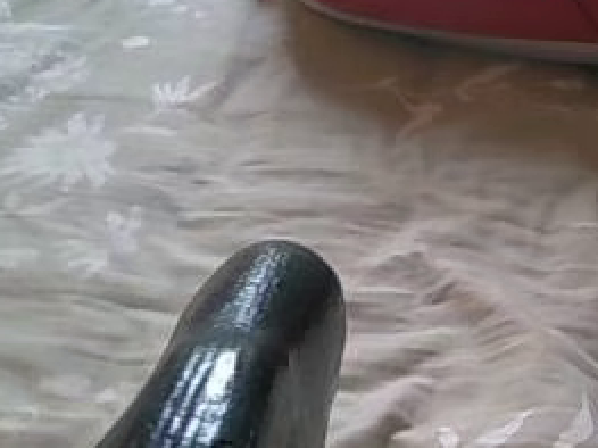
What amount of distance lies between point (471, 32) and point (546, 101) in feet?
0.24

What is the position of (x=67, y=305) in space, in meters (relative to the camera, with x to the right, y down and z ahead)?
(-0.119, 0.043, 0.508)

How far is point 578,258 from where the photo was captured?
0.51 metres

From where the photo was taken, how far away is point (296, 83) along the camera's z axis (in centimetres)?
67.4

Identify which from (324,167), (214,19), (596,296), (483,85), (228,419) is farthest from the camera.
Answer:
(214,19)

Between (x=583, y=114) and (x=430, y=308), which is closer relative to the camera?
(x=430, y=308)

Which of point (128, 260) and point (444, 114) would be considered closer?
point (128, 260)

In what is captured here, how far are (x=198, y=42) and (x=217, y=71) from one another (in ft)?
0.16

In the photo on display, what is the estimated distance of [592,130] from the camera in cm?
60.2

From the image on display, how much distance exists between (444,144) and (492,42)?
10.4cm

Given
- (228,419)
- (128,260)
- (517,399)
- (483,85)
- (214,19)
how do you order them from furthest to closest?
(214,19), (483,85), (128,260), (517,399), (228,419)

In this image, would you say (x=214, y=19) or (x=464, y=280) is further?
(x=214, y=19)

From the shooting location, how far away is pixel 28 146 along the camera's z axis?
0.63m

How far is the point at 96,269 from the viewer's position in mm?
531

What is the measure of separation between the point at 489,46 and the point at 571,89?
2.73 inches

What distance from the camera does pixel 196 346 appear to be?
7.9 cm

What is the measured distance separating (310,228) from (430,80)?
0.18 m

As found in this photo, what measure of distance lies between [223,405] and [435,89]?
605mm

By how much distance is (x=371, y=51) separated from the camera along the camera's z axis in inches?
27.58

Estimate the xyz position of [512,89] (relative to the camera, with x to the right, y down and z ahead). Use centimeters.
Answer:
(15.5, -9.8, 64.8)

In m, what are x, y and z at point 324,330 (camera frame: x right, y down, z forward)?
(0.003, 0.011, 0.095)

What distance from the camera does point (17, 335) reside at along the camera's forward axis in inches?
19.42

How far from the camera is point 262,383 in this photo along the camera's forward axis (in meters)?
0.07
